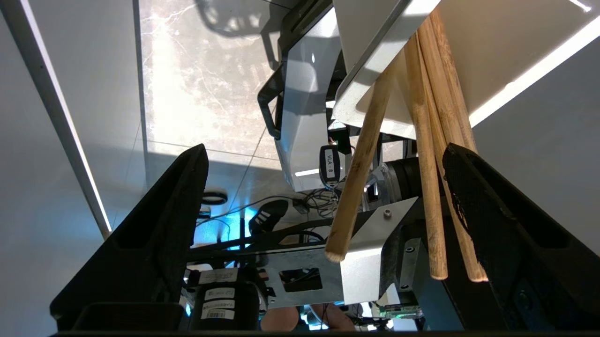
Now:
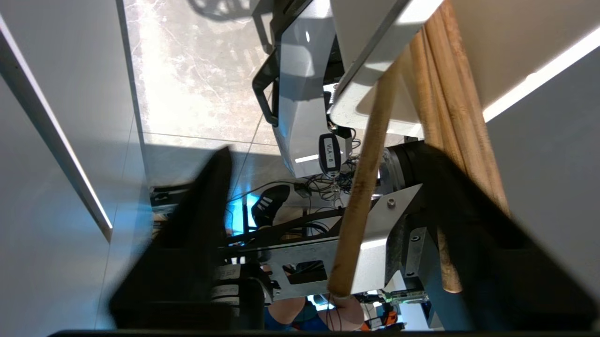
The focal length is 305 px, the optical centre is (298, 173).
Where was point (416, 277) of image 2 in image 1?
[410, 291]
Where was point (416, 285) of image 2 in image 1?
[410, 300]
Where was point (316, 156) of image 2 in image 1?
[316, 170]
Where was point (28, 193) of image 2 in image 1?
[38, 186]
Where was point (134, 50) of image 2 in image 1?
[146, 61]
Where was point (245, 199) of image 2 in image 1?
[243, 212]
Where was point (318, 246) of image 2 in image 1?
[315, 253]
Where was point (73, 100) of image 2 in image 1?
[86, 103]
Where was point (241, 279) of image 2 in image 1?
[238, 282]
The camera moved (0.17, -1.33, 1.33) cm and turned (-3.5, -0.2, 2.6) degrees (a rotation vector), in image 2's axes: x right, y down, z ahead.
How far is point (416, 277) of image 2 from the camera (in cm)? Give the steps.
Same point in image 1: (410, 291)
Lens distortion: small
Without the rotation = (410, 291) rotated by (3.5, 0.2, -2.6) degrees = (414, 265)
Disparity in y = 265 - 277 = -12 px
Pixels from centre = 265 - 173 = 92 px
Depth = (focal length * move down - pixels from centre * move ahead) / disparity = (305 * (-1.33) - 92 * 1.33) / (-12) = (-405.65 - 122.36) / (-12) = -528.01 / (-12) = 44.0 cm
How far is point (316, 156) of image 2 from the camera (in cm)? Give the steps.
Same point in image 1: (316, 170)
Lens distortion: small
Without the rotation = (316, 170) rotated by (3.5, 0.2, -2.6) degrees = (317, 150)
Disparity in y = 150 - 156 = -6 px, too small to triangulate
Depth: about 76.7 cm
